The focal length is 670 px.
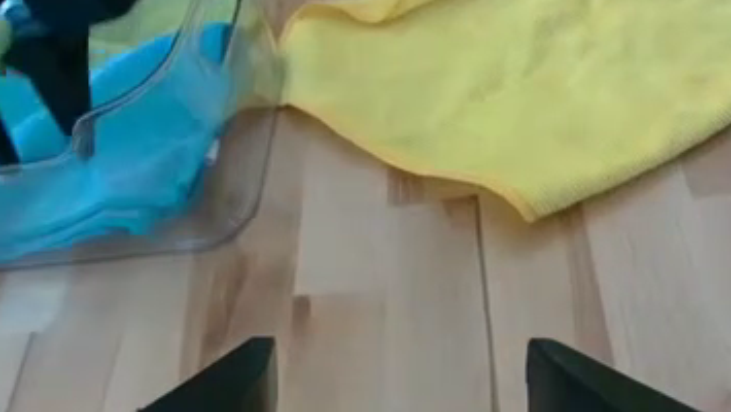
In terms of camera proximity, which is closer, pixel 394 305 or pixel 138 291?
pixel 394 305

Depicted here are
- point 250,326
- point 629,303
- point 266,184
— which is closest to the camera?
point 629,303

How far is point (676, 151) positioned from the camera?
296 millimetres

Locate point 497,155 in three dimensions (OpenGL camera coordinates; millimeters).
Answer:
(62, 24, -322)

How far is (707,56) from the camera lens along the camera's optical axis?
1.061 ft

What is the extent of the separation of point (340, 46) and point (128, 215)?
0.529 ft

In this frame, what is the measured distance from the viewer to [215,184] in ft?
1.19

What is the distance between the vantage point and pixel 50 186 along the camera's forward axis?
1.071 ft

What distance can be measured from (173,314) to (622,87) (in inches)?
9.47

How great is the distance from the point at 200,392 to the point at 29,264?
12.81 inches

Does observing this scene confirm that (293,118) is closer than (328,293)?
No

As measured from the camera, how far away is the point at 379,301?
289 mm

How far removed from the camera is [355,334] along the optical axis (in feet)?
0.92

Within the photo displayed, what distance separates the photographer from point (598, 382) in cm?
8.6

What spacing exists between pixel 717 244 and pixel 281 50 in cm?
27.0

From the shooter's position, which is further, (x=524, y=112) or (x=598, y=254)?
(x=524, y=112)

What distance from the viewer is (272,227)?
1.090ft

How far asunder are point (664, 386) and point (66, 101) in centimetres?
28.0

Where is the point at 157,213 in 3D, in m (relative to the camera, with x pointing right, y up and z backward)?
(-0.107, -0.004, -0.340)

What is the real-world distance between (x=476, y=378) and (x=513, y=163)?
0.11m

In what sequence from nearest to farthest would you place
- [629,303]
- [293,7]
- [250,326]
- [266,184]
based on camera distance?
[629,303] → [250,326] → [266,184] → [293,7]

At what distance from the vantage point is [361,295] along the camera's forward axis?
29.2cm

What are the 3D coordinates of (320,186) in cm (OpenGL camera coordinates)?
(-2.3, 1.0, -34.1)
